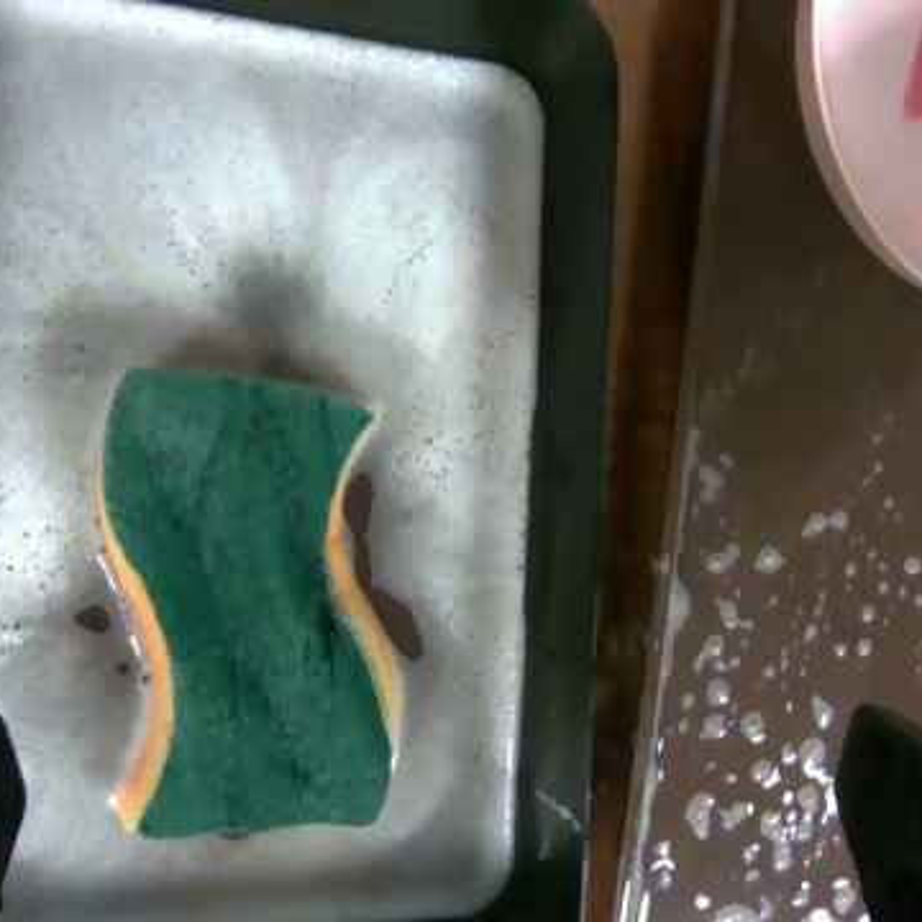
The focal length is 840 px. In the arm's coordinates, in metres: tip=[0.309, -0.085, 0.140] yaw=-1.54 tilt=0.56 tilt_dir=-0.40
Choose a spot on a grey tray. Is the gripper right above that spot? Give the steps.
Grey tray: pixel (229, 231)
Spot straight below the gripper: (311, 613)
Offset right in the picture ≈ -0.023 m
Offset up in the picture ≈ 0.105 m
Picture right, in the arm's axes = (cos(yaw), sin(yaw)) = (cos(-1.54), sin(-1.54)) = (0.031, -1.000)
Picture up, in the arm's axes = (-sin(yaw), cos(yaw)) = (1.000, 0.031)
Move = offset right · picture right + offset up · picture up = -0.023 · (0.031, -1.000) + 0.105 · (1.000, 0.031) = (0.104, 0.026) m
New position = tip + move = (0.309, -0.085) + (0.104, 0.026) = (0.413, -0.059) m
Length of the move = √(0.104² + 0.026²) = 0.107 m
Lined up (within 0.02 m)? 0.107 ≥ 0.02, so no
